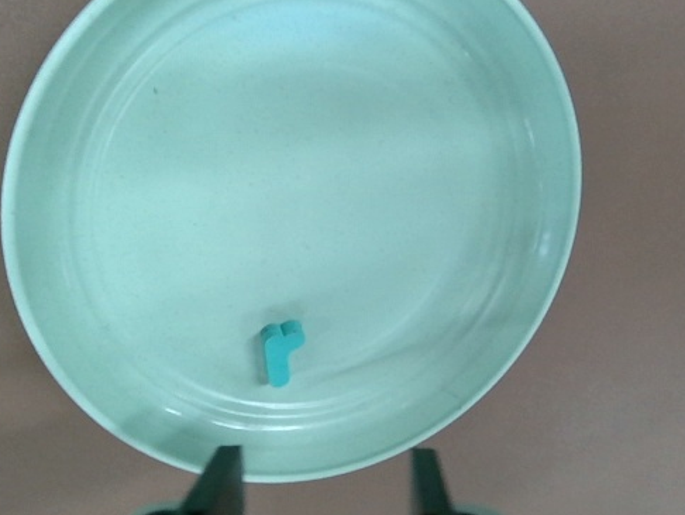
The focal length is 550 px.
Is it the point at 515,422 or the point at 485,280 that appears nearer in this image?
the point at 485,280

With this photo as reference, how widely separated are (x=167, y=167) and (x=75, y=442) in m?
0.117

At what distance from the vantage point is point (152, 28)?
161 mm

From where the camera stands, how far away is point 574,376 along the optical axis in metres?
0.286

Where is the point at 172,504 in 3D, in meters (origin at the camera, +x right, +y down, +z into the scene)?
(-0.075, 0.109, 0.238)

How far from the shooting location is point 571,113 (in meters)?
0.196

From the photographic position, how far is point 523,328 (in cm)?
23.1

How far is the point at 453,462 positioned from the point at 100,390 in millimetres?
180

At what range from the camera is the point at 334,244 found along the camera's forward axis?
21.1 centimetres

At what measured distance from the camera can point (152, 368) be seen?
0.664 feet

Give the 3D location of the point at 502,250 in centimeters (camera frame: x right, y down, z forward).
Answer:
(6.8, -0.3, 22.9)

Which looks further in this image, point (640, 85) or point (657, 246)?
point (657, 246)

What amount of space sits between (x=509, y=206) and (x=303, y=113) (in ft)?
0.304

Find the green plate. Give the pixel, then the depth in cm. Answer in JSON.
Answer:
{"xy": [82, 363], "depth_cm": 18.3}

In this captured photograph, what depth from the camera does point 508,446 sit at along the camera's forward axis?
11.43 inches

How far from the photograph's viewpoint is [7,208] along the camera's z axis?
0.503ft

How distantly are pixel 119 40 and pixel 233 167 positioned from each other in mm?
51
